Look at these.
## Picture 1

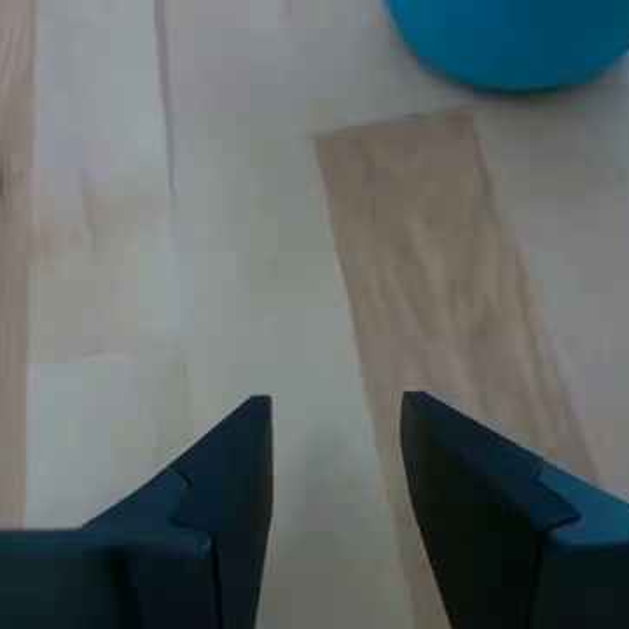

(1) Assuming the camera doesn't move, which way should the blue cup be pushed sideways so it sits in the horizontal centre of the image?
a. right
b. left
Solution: b
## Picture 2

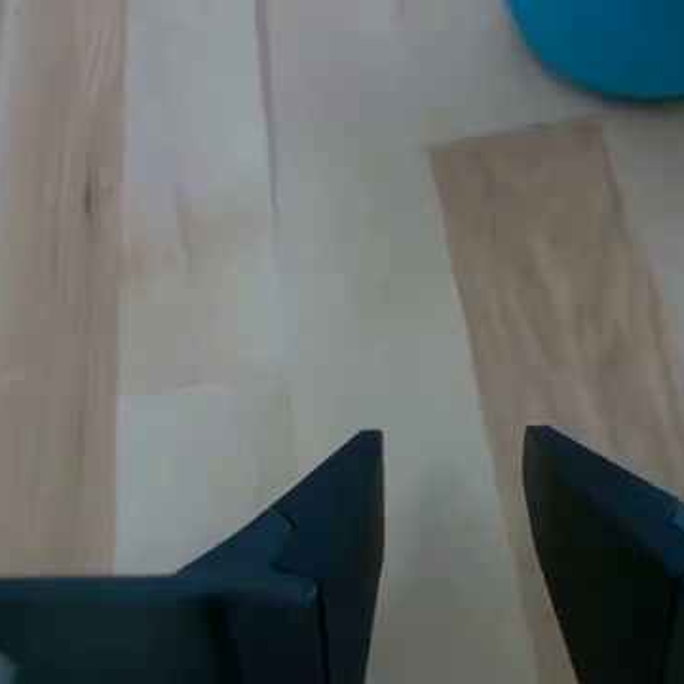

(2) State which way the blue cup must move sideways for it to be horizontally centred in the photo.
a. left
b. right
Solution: a
